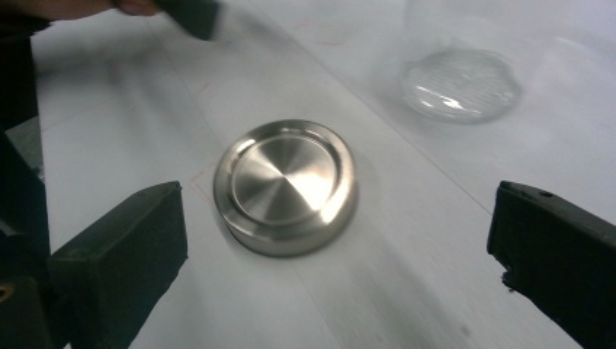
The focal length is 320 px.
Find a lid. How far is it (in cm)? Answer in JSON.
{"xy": [286, 185], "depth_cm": 15.4}
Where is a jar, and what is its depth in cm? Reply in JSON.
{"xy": [461, 83], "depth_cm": 20.2}
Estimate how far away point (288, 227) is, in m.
0.143
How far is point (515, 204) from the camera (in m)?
0.078
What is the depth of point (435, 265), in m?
0.142
